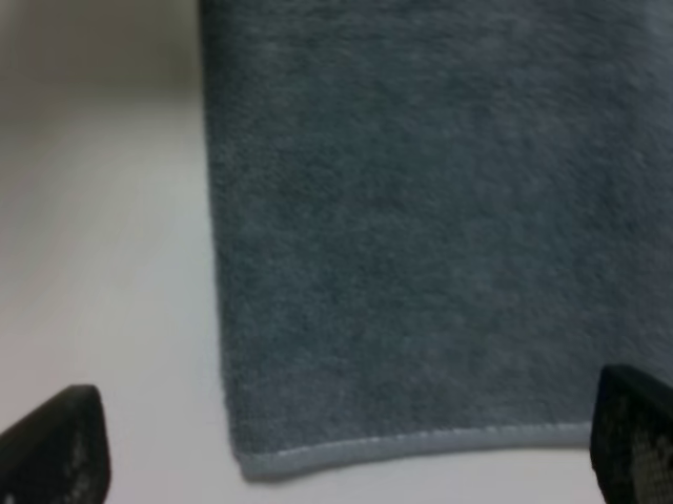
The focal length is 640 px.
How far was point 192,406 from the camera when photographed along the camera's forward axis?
21.3 centimetres

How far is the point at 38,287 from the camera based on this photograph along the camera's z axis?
8.20 inches

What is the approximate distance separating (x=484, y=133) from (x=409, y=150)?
0.090 feet

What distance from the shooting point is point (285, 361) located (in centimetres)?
21.0

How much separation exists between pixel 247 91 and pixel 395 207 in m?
0.064

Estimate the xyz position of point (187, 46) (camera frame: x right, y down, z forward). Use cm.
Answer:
(-5.1, -7.0, 21.9)

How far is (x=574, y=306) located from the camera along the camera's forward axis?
0.224 meters

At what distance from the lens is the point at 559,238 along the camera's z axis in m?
0.225

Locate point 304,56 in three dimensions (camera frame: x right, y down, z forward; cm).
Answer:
(-1.2, -6.7, 21.8)

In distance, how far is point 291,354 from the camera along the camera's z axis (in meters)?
0.211

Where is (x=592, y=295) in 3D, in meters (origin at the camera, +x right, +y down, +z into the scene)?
(0.088, 0.015, 0.225)

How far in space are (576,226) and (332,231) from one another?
0.086 meters

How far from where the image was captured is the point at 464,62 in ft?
0.738

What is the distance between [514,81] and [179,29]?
117 mm

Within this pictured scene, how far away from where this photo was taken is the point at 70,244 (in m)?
0.210

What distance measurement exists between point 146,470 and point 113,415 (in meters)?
0.021

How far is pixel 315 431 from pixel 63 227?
10.6cm

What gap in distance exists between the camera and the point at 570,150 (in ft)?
0.746
